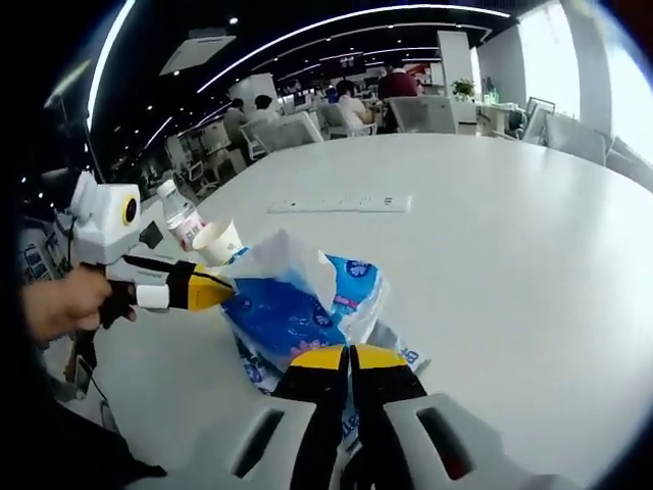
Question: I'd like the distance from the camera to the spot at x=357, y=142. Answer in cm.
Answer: 78.6 cm

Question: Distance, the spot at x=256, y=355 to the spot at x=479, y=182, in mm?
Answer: 506 mm

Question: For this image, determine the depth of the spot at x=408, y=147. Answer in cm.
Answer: 63.2 cm

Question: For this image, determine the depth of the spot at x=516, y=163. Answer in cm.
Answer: 44.2 cm

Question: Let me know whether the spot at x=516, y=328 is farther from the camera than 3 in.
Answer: yes

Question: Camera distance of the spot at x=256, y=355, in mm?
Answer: 196 mm

